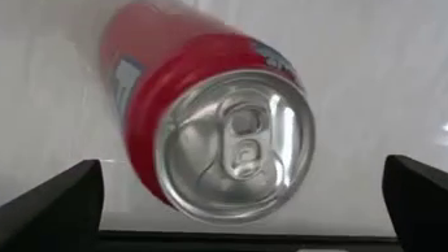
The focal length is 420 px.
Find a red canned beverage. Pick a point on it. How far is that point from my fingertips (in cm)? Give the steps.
Where the fingertips would meet: pixel (242, 185), depth: about 10.9 cm
Red canned beverage: pixel (205, 87), depth: about 12.0 cm
Forward = object depth - fingertip depth = 12.0 - 10.9 = 1.1 cm
Right of the fingertips: about -0.9 cm
Down from the fingertips: about -2.6 cm
Total distance = sqrt(forward^2 + right^2 + down^2) = sqrt(1.1^2 + (-0.9)^2 + (-2.6)^2) = 3.0 cm
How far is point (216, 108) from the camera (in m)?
0.122
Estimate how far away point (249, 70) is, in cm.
12.3
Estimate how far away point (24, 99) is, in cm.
21.7
